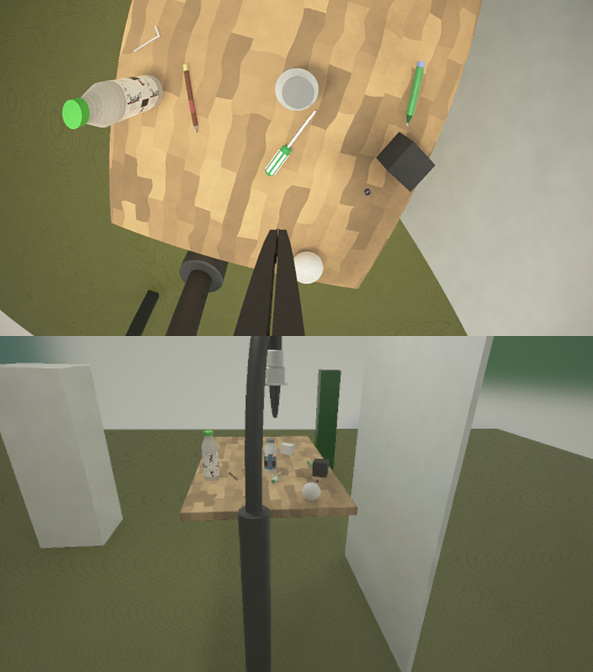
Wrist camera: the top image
The bottle seen at (296, 89) is how far from the camera, in centimetres? Round it.
=> approx. 24cm
Which is the more distant of the ball seen at (308, 267) and the marker seen at (415, 91)?
=> the ball
Compute the depth of the pen seen at (190, 96) in camera coordinates. Use centimetres. Round it.
=> approx. 35cm
What is the depth value of pixel (445, 254), in centimetres? Round it.
=> approx. 63cm
ok so pixel (126, 140) and the hex key seen at (150, 41), which one is further away from the camera in this shot
=> pixel (126, 140)
Please tell me the depth of pixel (200, 206) as seen from the camera. Use centimetres. Round it.
=> approx. 42cm
